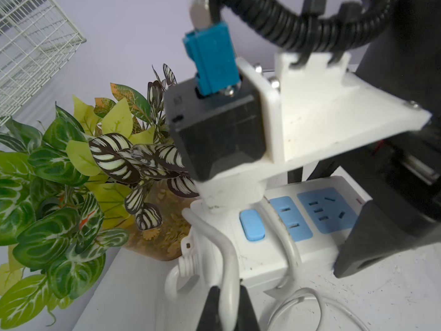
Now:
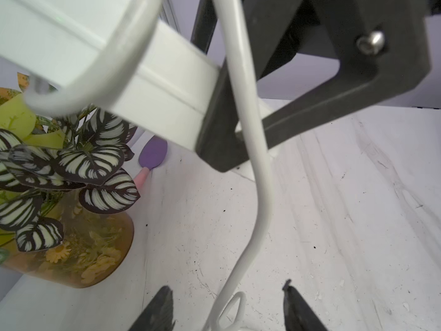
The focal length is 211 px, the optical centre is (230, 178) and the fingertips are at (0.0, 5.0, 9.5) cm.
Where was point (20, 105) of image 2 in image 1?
[121, 112]
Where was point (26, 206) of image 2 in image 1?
[139, 193]
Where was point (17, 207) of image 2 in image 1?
[135, 195]
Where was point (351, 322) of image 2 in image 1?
[438, 295]
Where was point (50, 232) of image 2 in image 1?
[153, 214]
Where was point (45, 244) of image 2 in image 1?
[152, 224]
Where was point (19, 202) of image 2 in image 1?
[136, 190]
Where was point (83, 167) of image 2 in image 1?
[178, 158]
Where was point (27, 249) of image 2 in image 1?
[143, 228]
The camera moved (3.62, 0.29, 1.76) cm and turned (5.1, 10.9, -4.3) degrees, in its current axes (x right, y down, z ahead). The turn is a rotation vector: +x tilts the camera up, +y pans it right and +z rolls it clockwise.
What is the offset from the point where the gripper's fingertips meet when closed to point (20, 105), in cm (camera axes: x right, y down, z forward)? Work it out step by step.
Same point in image 1: (121, 112)
Lens distortion: small
Corrected for the turn = (121, 112) rotated by (-5.1, -10.9, 4.3) degrees = (73, 115)
Shift in x = 73 - 20 = 53 px
Pixels from centre = 73 - 230 = -157 px
Depth = (focal length * move right - pixels from centre * move ahead) / shift = (211 * 3.62 - (-157) * 1.76) / 53 = (763.82 - (-276.32)) / 53 = 1040.14 / 53 = 19.6 cm
Right of the camera ≈ -19.7 cm
Down from the camera ≈ -6.4 cm
From the fingertips = (right, down, depth) - fingertips = (-19.7, -6.4, 19.6) - (0.0, 5.0, 9.5) = (-19.7, -11.4, 10.1) cm
Between the fingers? no
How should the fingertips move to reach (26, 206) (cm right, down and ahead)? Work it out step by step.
Same point in image 1: (139, 193)
Lens distortion: small
Corrected for the turn = (139, 193) rotated by (-5.1, -10.9, 4.3) degrees = (83, 205)
Shift in x = 83 - 26 = 57 px
Pixels from centre = 83 - 230 = -147 px
Depth = (focal length * move right - pixels from centre * move ahead) / shift = (211 * 3.62 - (-147) * 1.76) / 57 = (763.82 - (-258.72)) / 57 = 1022.54 / 57 = 17.9 cm
Right of the camera ≈ -17.4 cm
Down from the camera ≈ 2.2 cm
From the fingertips = (right, down, depth) - fingertips = (-17.4, 2.2, 17.9) - (0.0, 5.0, 9.5) = (-17.4, -2.8, 8.4) cm
Between the fingers? no
